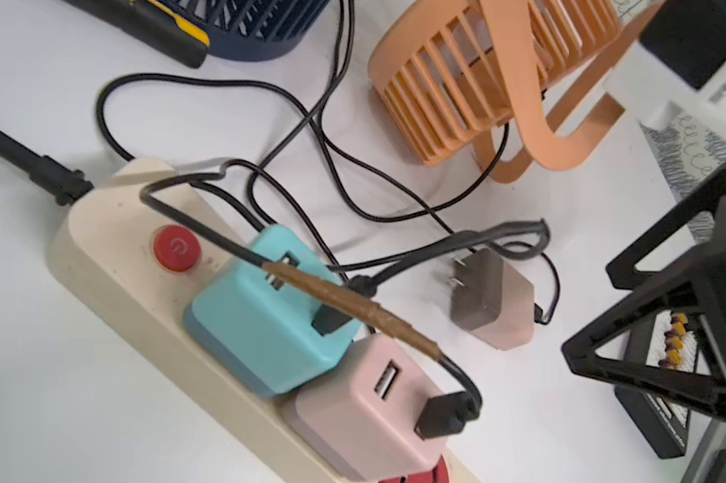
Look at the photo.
1. Is the plug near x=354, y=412 broader than 9 cm? Answer yes or no.
no
2. Reply with right or left: which side of the orange desk fan is the plug on in the image?
left
3. Is the adapter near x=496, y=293 too wide to be grasped by fingers that can open only to 2.4 cm? Answer yes or no.
yes
4. The plug is the target. Which way does the adapter have to move in the image to reach it, right or left?
left
5. Tell me: is the plug closer to or farther from the camera than the orange desk fan?
closer
